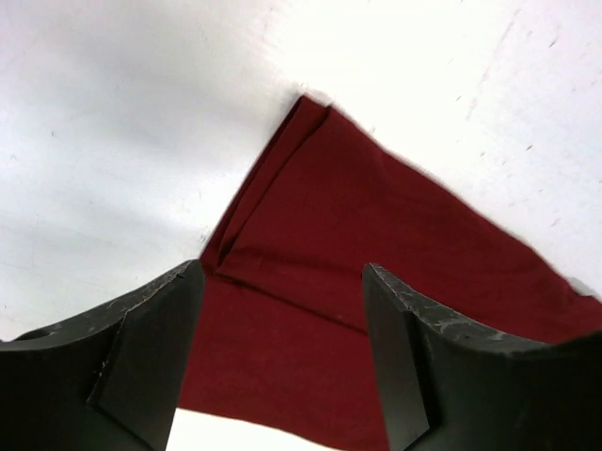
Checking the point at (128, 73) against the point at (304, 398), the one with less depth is the point at (128, 73).
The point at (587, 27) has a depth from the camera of 0.22 m.
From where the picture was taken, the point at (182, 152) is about 0.21 m away.
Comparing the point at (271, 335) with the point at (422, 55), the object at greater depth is the point at (271, 335).
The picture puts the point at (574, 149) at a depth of 0.25 m.
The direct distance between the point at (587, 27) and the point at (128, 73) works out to 0.27 m.
